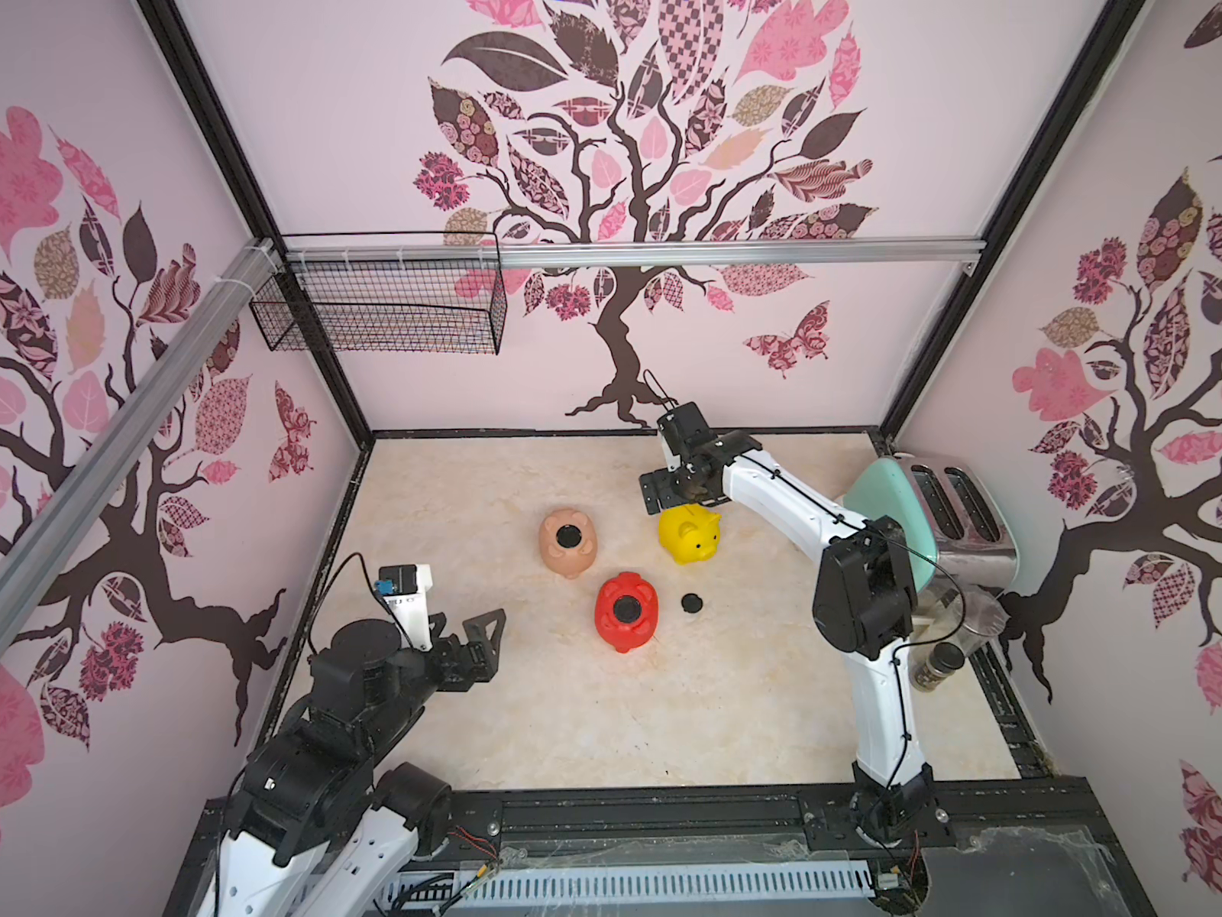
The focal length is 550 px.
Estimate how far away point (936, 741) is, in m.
0.829
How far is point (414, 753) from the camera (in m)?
0.820
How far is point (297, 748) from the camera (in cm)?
45.7
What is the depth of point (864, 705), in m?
0.630
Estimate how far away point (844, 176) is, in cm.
87.7
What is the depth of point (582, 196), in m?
0.891
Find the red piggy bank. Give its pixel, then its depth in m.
(626, 608), 0.866 m
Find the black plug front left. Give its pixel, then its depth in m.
(568, 536), 0.951 m
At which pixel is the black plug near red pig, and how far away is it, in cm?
(626, 608), 86.6 cm
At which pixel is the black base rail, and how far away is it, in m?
(1053, 828), 0.746 m
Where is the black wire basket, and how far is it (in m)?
(444, 309), 0.825 m
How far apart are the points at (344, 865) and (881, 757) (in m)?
0.599
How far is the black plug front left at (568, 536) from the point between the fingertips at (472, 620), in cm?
29.7
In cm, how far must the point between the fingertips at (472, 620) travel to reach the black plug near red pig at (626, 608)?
27.0
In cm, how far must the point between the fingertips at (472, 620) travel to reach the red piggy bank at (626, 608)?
27.0
